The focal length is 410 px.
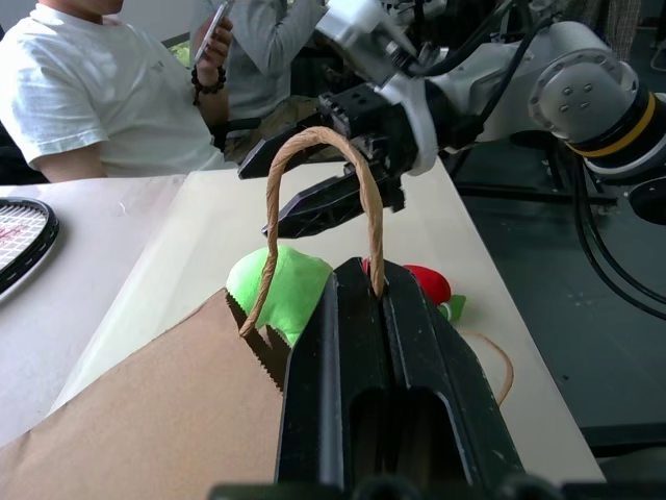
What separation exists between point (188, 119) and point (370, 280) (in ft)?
3.19

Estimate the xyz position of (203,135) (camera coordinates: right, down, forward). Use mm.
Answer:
(-297, -271, 940)

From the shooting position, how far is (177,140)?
2.852 feet

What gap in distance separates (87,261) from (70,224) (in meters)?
0.10

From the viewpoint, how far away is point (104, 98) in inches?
30.07

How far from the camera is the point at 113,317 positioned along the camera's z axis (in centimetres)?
37.6

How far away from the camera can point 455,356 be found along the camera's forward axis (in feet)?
0.21

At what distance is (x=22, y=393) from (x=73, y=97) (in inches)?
23.91

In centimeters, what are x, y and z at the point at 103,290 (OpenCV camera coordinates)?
(-22.9, 3.7, 40.7)

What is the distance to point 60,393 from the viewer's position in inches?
12.24

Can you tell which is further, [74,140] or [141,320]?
[74,140]

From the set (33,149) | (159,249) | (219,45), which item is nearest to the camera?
(159,249)

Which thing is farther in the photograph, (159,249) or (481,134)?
(159,249)

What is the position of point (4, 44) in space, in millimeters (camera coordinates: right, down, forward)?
(-578, -370, 709)

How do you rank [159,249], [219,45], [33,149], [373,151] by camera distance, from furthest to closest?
[219,45], [33,149], [159,249], [373,151]

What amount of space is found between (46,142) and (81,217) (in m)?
0.28

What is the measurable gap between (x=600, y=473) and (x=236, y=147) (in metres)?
1.09

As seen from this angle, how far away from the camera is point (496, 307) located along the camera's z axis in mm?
338

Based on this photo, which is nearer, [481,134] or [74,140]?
[481,134]

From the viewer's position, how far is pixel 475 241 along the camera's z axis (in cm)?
41.5

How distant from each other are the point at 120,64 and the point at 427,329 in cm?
94.1

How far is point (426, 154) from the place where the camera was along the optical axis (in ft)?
0.83

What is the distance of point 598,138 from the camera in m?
0.28
